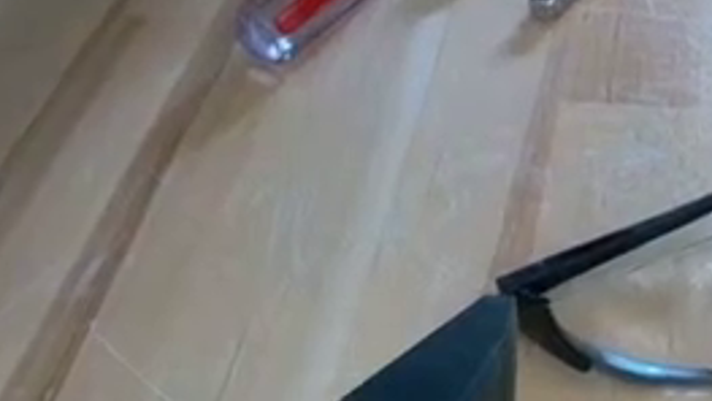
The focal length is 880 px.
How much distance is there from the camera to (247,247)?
0.26 meters

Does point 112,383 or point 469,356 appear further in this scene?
point 112,383

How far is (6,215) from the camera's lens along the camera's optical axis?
0.29m

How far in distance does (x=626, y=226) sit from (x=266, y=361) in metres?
0.10

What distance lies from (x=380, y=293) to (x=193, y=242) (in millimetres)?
61

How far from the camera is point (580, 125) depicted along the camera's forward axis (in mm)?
261

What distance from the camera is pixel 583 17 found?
292mm

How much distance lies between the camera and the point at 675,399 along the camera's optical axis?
0.20 m

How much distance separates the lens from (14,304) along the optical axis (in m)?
0.27

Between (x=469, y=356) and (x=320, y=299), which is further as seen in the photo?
(x=320, y=299)

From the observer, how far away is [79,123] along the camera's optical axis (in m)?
0.31

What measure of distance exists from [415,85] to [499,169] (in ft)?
0.16

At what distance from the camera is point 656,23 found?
28.3cm

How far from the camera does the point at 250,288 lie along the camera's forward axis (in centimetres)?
25.2

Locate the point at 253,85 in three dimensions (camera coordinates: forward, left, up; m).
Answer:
(0.307, 0.032, 0.039)

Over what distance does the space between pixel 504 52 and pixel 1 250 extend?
164 mm

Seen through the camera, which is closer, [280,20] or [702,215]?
[702,215]

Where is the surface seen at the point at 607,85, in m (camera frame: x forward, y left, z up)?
(0.270, -0.080, 0.037)

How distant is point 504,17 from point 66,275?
15.9 centimetres

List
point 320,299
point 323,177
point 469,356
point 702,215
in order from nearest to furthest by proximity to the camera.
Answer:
point 469,356
point 702,215
point 320,299
point 323,177

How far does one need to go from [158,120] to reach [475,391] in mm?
241

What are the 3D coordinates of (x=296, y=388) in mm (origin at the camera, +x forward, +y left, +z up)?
(228, 14, -47)

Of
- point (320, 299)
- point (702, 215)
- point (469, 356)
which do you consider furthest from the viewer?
point (320, 299)
